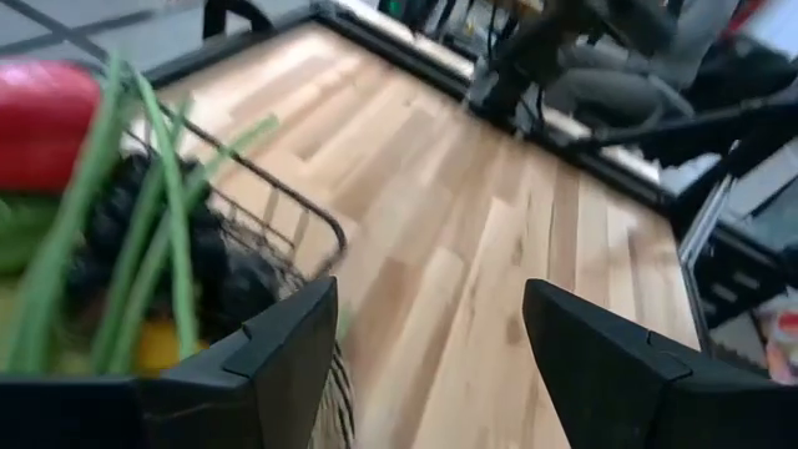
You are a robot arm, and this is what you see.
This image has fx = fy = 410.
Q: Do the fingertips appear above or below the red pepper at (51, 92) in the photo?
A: In the photo, the fingertips are below the red pepper at (51, 92).
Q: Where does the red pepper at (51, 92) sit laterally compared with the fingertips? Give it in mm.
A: That's 191 millimeters to the left.
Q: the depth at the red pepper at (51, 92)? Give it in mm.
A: Close to 206 millimeters.
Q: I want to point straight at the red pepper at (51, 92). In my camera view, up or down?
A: Needs to go up.
